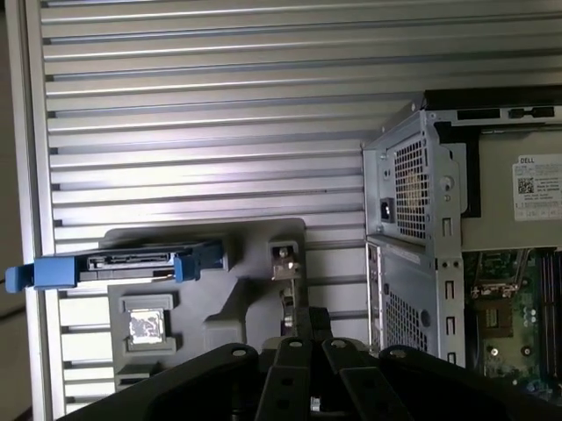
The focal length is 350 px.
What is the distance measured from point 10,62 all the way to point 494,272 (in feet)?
1.867

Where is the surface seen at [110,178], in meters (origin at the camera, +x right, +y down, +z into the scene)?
(-0.188, -0.039, 0.379)

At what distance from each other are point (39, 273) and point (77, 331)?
0.203 meters

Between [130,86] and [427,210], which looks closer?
[427,210]

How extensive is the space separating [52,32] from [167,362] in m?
0.381

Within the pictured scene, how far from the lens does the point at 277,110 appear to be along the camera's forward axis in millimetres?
376

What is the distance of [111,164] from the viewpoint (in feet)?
1.242

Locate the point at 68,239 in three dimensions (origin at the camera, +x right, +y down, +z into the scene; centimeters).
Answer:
(-23.5, 2.7, 38.1)

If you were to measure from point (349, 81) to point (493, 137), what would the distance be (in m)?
0.189

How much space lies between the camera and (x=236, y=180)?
1.241 ft

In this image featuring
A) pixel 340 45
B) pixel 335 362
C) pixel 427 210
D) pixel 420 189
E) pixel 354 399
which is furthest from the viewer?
pixel 340 45

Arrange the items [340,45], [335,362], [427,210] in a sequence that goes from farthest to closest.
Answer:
[340,45] > [427,210] > [335,362]

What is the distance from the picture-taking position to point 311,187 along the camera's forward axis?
0.378 metres

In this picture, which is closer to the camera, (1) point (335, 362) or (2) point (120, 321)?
(1) point (335, 362)

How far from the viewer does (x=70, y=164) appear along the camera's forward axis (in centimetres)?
37.9

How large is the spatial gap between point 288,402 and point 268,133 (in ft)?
1.065

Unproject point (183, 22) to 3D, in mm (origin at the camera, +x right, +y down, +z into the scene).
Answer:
(-106, -208, 373)

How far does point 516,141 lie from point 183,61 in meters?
0.323

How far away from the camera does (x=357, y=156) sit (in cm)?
37.6

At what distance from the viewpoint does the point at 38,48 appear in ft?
1.227

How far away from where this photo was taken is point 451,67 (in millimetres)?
371

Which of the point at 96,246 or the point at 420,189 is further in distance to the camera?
the point at 96,246

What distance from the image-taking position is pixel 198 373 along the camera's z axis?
9.6 cm
